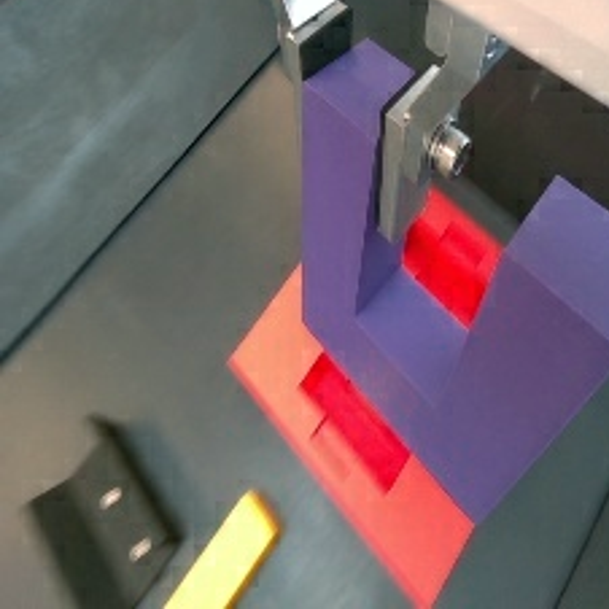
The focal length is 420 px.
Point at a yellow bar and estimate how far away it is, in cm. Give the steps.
Pixel: (225, 569)
Edges: (206, 547), (250, 578)
Span in the image = √((250 − 206)² + (578 − 547)²) = 54 px
Physical span ≈ 4.3 cm
Depth = focal length × physical span / span in the image = 420 × 4.3 / 54 = 33.4 cm
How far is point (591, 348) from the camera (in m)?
0.096
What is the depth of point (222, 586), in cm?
35.2
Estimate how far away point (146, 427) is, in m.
0.437
